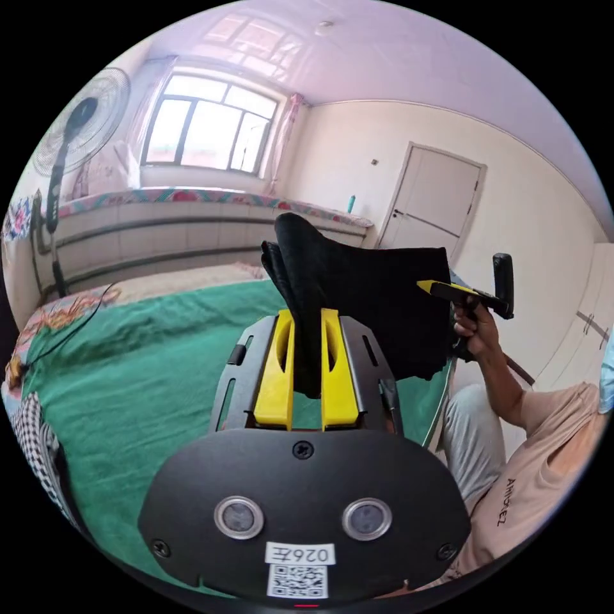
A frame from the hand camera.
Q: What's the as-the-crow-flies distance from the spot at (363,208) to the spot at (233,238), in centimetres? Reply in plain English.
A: The spot at (363,208) and the spot at (233,238) are 268.7 cm apart.
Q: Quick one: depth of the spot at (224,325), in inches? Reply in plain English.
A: Relative to the camera, the spot at (224,325) sits at a depth of 23.2 in.
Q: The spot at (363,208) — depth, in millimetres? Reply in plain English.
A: From the lens, the spot at (363,208) is about 3046 mm away.
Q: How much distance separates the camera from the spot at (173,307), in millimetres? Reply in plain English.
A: The z-distance from the camera to the spot at (173,307) is 553 mm.
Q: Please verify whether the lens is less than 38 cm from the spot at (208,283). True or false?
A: false
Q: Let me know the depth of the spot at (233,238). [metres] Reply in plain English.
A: From the lens, the spot at (233,238) is about 1.515 m away.
